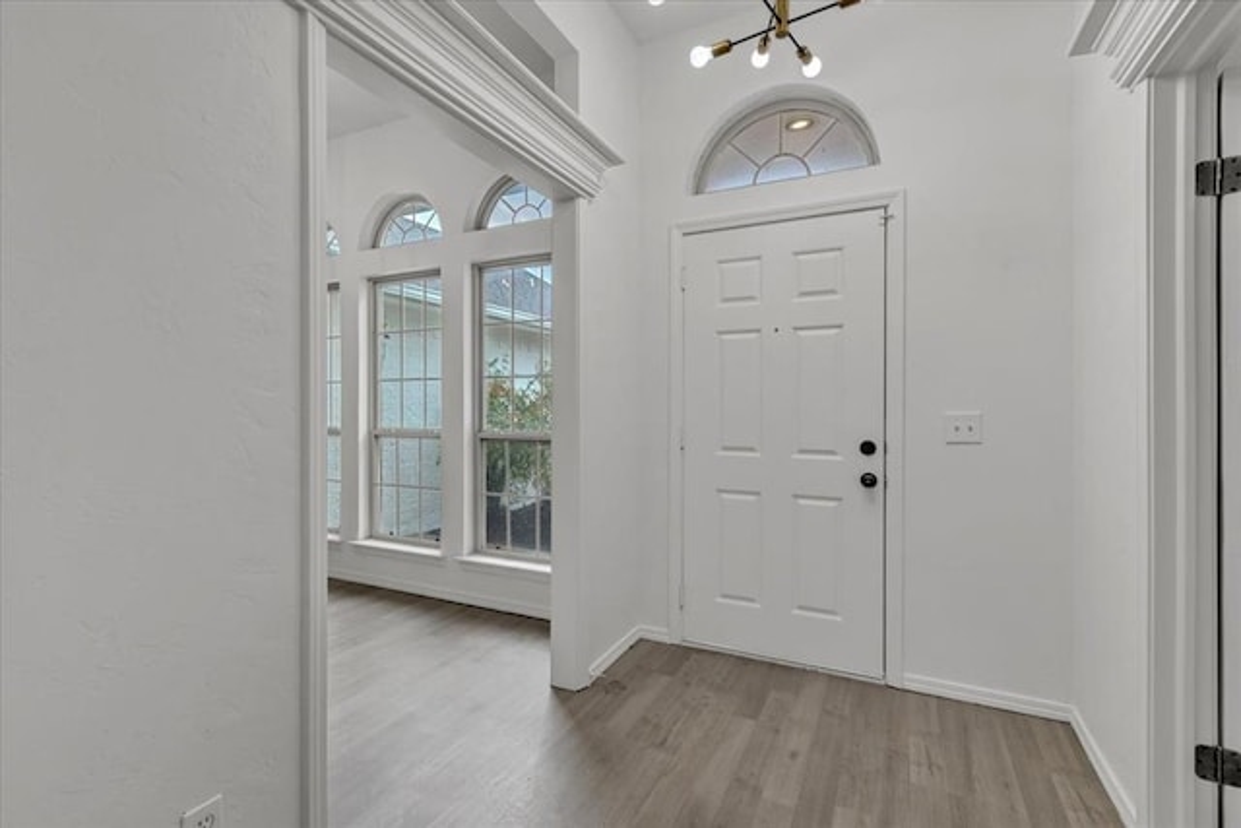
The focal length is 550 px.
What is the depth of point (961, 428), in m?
2.385
